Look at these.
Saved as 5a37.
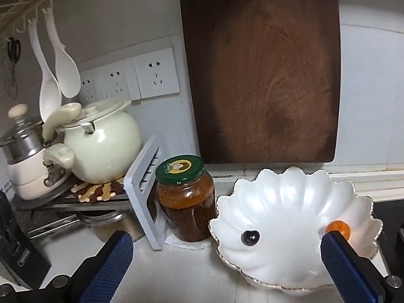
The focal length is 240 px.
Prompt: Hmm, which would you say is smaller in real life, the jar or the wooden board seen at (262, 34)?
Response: the jar

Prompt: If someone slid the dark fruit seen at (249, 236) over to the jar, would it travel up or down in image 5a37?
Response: up

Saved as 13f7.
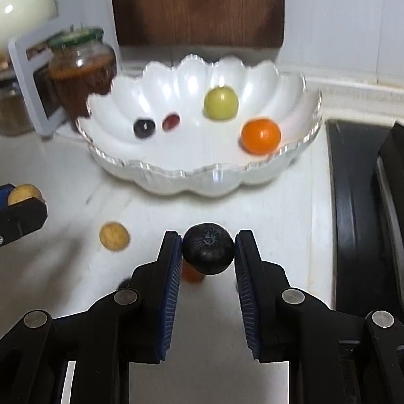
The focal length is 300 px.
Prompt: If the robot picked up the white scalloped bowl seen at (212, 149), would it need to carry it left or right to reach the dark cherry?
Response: left

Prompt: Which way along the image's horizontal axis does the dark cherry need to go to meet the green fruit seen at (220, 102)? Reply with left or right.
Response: right

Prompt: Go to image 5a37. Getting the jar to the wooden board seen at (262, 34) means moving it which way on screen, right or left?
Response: right

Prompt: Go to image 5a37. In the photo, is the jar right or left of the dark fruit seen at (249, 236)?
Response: left

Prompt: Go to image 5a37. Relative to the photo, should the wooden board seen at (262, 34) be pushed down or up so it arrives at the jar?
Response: down

